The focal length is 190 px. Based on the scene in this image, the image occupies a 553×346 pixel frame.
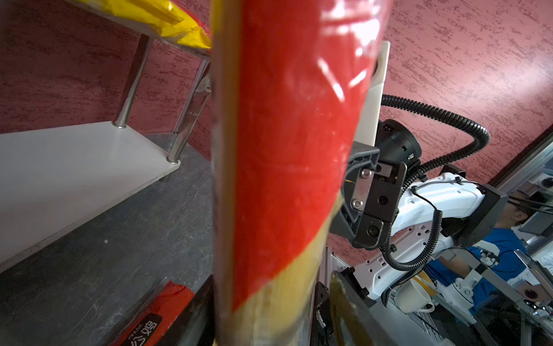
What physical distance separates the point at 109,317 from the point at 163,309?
0.07 metres

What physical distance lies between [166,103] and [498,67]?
103.5 cm

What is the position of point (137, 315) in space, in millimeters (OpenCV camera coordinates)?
(-211, 206, 298)

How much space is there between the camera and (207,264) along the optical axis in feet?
1.41

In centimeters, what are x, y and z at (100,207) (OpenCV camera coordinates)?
(-29.0, 5.6, 32.3)

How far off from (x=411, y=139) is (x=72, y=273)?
493 mm

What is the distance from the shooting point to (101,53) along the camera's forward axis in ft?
1.48

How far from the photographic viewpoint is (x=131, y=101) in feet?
1.63

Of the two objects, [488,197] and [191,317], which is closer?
[191,317]

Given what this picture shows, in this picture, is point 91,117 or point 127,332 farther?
point 91,117

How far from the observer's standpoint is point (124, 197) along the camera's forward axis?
0.37 meters

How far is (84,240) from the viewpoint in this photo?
0.33 m

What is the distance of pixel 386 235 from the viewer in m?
0.15

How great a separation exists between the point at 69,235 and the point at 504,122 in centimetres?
106.8

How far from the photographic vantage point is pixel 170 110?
749 millimetres

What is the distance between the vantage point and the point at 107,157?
1.350ft

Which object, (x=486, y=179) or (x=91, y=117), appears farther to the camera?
(x=486, y=179)

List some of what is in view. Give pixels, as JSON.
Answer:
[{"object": "pack", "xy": [284, 150]}]
